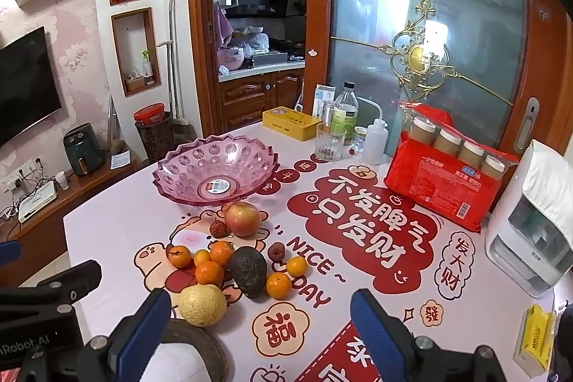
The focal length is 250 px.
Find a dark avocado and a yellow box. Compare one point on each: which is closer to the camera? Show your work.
Dark avocado: pixel (247, 265), depth ≈ 36.0 cm
Yellow box: pixel (297, 125), depth ≈ 71.2 cm
Comparison: 36.0 < 71.2
Closer to the camera: dark avocado
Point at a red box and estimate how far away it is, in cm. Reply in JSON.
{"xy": [423, 174], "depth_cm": 47.2}
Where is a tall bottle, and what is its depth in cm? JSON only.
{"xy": [346, 106], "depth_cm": 64.0}
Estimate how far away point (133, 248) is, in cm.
44.4
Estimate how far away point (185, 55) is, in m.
1.211
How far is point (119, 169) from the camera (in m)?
1.343
